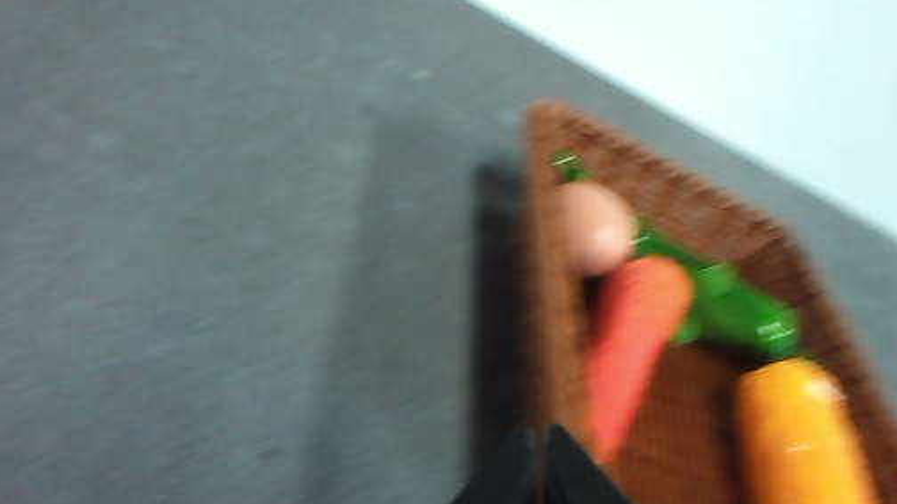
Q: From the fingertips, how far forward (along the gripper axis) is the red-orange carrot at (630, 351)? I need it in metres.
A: 0.192 metres
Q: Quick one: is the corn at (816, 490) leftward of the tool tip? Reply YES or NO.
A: NO
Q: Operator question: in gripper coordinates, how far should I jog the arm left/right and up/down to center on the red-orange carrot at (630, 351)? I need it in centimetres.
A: 3.6 centimetres right / 8.3 centimetres down
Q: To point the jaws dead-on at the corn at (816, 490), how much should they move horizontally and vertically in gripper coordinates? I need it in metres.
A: 0.106 metres right / 0.126 metres down
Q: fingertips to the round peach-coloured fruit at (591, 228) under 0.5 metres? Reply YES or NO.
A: YES
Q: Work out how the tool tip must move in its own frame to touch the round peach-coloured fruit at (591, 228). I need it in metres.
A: 0.024 metres right / 0.057 metres down / 0.272 metres forward
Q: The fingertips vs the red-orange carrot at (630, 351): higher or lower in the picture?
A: lower
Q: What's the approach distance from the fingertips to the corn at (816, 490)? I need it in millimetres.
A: 158 millimetres
